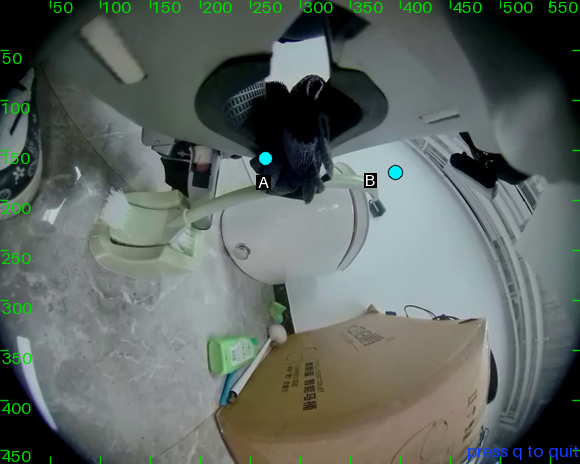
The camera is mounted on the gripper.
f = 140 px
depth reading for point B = 139.9 centimetres
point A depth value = 8.6 centimetres
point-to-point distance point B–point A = 199.4 centimetres
